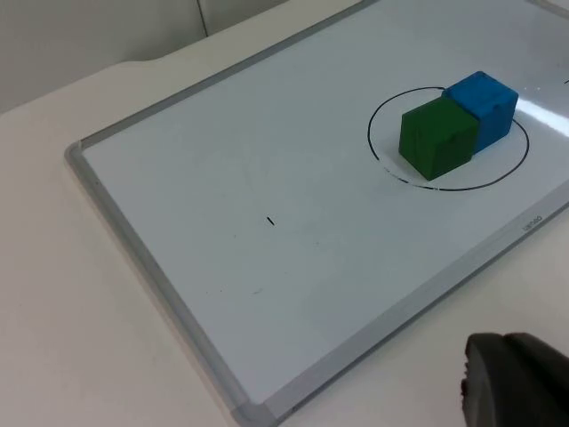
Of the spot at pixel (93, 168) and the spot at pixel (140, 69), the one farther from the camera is the spot at pixel (140, 69).
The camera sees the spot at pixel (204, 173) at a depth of 22.0 inches.
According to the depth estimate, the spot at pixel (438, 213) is 19.3 inches from the camera.
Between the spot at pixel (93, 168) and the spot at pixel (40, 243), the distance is 4.0 inches.
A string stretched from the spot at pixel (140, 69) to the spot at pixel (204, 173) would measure 9.0 inches.
